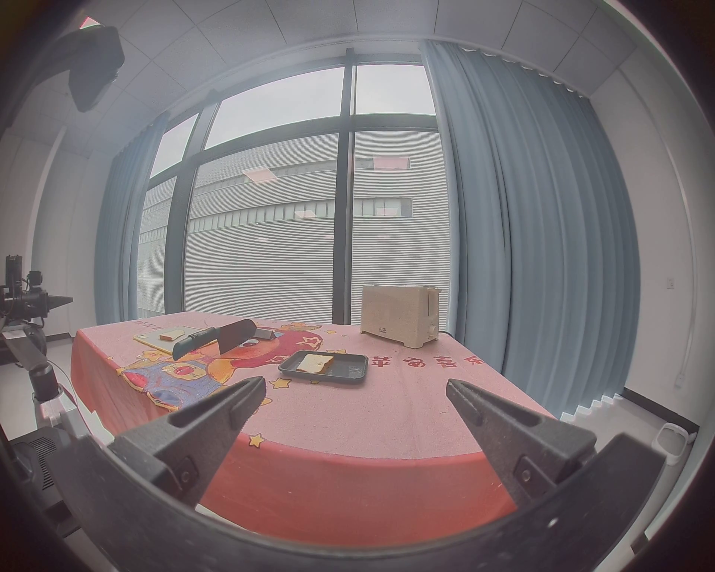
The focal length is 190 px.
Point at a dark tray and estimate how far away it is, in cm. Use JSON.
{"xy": [348, 368], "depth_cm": 36.3}
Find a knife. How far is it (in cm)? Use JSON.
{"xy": [232, 334], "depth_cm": 41.7}
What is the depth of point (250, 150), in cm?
119.7
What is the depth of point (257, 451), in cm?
15.2
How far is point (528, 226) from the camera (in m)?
0.79
